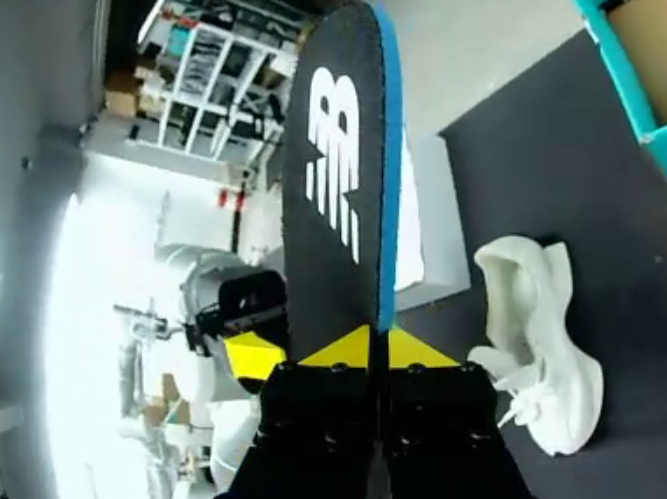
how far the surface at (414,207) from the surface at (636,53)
Best guess: 0.41 metres.

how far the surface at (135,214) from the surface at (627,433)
Best guess: 5.22 metres.

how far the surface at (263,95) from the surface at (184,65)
Best guess: 1.26 metres.

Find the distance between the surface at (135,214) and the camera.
Estimated at 4.51 metres.

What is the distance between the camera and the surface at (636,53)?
I'd say 0.31 metres.

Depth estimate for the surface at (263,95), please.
4.31 metres.

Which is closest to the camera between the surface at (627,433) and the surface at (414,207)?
The surface at (627,433), by the look of it.

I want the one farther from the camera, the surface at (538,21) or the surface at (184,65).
The surface at (184,65).

